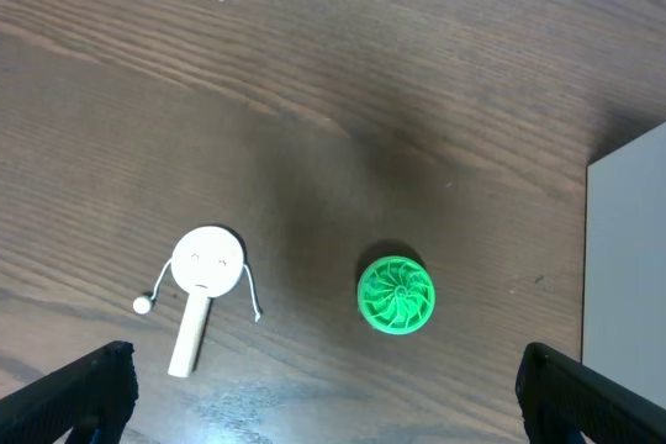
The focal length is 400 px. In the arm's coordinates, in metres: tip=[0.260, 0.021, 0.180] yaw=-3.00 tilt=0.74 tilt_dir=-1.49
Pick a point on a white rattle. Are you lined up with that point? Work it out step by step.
White rattle: pixel (207, 263)
Going straight down, the gripper lands at: (302, 348)
Gap right in the picture ≈ -0.068 m
Gap up in the picture ≈ 0.057 m
Picture right, in the arm's axes = (cos(yaw), sin(yaw)) = (cos(-3.00), sin(-3.00)) = (-0.990, -0.141)
Picture up, in the arm's axes = (-sin(yaw), cos(yaw)) = (0.141, -0.990)
Move = gap right × picture right + gap up × picture up = -0.068 × (-0.990, -0.141) + 0.057 × (0.141, -0.990) = (0.075, -0.047) m
Goal = tip + move = (0.260, 0.021) + (0.075, -0.047) = (0.335, -0.026) m
Distance to move = √(0.075² + (-0.047)²) = 0.089 m
Lined up (within 0.02 m)? 0.089 ≥ 0.02, so no
